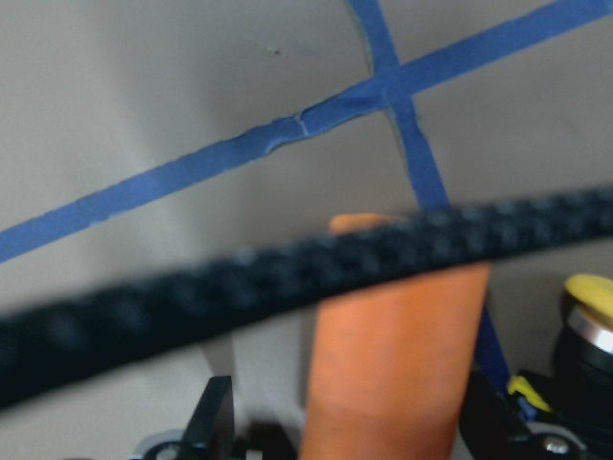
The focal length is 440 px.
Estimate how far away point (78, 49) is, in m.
0.148
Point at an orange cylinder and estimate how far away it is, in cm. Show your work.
Position in the image: (395, 342)
Opposite edges: (314, 351), (469, 370)
Size in pixels = √((469 - 314)² + (370 - 351)²) = 156 px
Physical size ≈ 4.6 cm
Distance from the camera = focal length × physical size / size in pixels = 440 × 4.6 / 156 = 13.0 cm
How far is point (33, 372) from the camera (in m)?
0.116
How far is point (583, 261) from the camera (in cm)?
15.5
